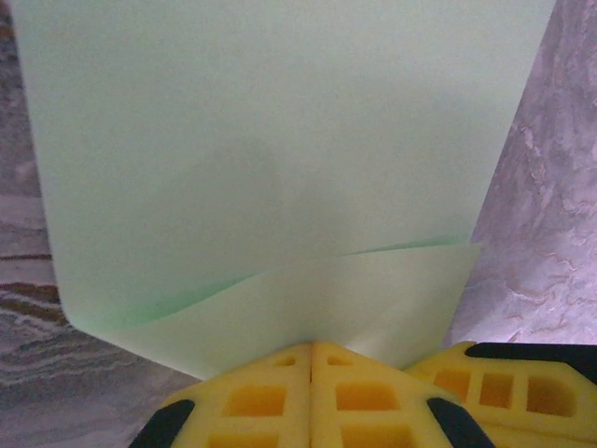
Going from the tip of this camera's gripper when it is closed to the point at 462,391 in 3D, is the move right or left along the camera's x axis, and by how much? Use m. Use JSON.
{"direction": "right", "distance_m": 0.044}

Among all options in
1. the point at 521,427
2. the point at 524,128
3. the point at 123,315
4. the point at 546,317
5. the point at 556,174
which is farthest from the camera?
the point at 546,317

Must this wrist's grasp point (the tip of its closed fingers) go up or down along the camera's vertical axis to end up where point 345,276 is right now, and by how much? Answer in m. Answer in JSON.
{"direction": "up", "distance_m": 0.023}

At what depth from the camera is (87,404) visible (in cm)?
6.6

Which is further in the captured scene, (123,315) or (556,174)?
(556,174)

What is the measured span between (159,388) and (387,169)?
0.066 metres

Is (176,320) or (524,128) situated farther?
(524,128)

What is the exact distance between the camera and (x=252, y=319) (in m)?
0.074

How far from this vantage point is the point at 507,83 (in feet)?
0.301

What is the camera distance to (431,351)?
0.119m

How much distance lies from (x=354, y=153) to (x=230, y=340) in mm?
45

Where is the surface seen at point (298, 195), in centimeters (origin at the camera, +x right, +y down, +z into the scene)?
(-0.1, -0.5, 6.9)

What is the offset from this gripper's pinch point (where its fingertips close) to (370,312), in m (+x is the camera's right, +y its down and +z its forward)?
(0.016, -0.013, 0.001)

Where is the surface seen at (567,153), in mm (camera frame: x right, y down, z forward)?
(90, -24, 123)

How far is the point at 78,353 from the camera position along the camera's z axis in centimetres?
6.2

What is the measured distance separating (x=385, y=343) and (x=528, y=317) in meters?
0.098

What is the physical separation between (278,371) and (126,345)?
0.029 meters

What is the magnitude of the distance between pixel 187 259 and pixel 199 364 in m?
0.023

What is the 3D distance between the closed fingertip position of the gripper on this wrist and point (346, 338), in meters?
0.011

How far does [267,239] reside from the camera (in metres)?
0.070

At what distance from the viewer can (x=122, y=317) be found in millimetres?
61

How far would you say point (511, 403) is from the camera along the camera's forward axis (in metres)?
0.090

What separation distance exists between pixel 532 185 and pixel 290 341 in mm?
94

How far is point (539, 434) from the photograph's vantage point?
81 millimetres

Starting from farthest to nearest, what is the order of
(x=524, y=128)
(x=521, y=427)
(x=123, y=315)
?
1. (x=524, y=128)
2. (x=521, y=427)
3. (x=123, y=315)

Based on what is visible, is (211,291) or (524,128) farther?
(524,128)

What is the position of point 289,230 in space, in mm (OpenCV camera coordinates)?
(-3, 1, 71)
